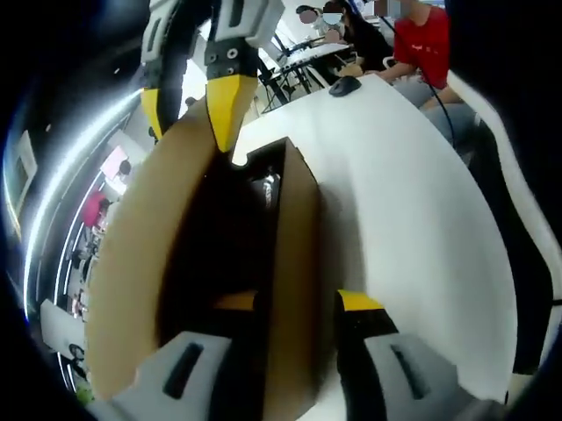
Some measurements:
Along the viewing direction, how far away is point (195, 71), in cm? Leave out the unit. 322.3
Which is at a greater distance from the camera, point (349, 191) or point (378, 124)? point (378, 124)
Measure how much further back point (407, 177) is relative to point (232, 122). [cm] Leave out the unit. 10.5
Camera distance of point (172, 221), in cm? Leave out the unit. 8.4
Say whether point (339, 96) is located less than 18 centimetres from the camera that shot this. no
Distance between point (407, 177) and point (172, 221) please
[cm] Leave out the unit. 24.2
